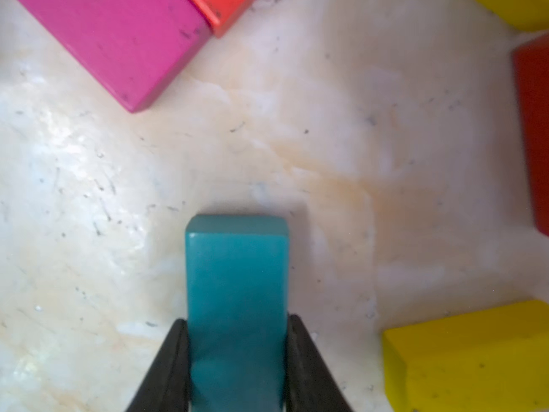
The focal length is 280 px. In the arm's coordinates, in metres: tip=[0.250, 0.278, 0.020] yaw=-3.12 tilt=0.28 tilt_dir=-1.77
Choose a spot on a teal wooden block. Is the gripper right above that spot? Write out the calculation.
Teal wooden block: pixel (236, 279)
Where the gripper would land: (234, 333)
Gap right in the picture ~ 0.001 m
Gap up in the picture ~ 0.024 m
Picture right, in the arm's axes = (cos(yaw), sin(yaw)) = (cos(-3.12), sin(-3.12)) = (-1.000, -0.022)
Picture up, in the arm's axes = (-sin(yaw), cos(yaw)) = (0.022, -1.000)
Move = gap right * picture right + gap up * picture up = 0.001 * (-1.000, -0.022) + 0.024 * (0.022, -1.000) = (0.000, -0.024) m
Target = tip + move = (0.250, 0.278) + (0.000, -0.024) = (0.250, 0.254) m
Length of the move = sqrt(0.000**2 + (-0.024)**2) = 0.024 m
Lined up (within 0.02 m)? 0.024 >= 0.02, so no
